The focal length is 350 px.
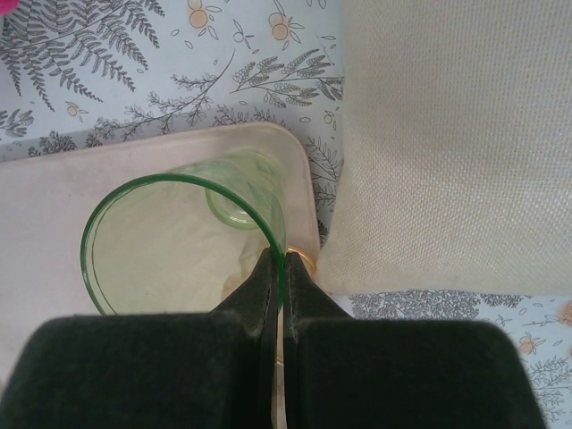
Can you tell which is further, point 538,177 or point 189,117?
point 189,117

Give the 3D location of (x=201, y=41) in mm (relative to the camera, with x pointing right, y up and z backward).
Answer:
(-61, 121, -246)

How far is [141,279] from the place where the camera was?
16.9cm

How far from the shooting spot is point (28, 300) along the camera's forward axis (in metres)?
0.344

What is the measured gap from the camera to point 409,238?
0.580ft

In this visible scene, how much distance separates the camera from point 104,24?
0.249 metres

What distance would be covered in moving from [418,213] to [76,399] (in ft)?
0.519

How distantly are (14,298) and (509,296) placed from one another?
0.458 metres

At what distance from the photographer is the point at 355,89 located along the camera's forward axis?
16.9 centimetres

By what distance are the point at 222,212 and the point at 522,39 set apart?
0.534 ft

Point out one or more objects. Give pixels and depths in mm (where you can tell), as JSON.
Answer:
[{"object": "tall green glass", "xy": [183, 241]}, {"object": "pale pink tray", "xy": [54, 197], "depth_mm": 294}]

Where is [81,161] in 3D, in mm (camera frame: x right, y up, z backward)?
(-164, 41, -277)

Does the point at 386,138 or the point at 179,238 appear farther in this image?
the point at 179,238

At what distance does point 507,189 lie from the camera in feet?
0.459

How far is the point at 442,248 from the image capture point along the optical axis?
169 millimetres

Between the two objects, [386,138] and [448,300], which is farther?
[448,300]

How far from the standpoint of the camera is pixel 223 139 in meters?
0.264

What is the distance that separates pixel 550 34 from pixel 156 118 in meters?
0.243
